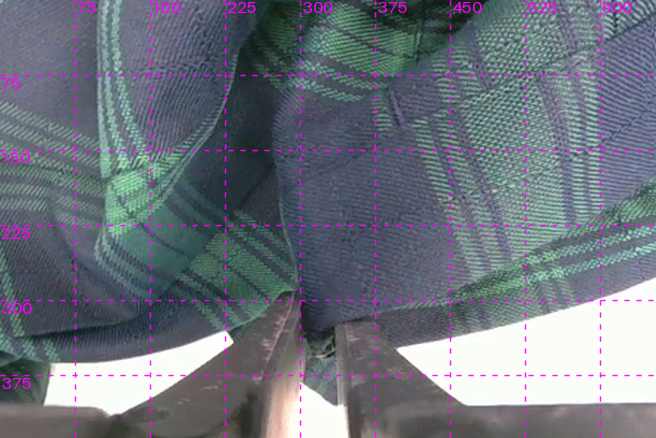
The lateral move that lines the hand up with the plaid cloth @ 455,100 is three centimetres to the right.
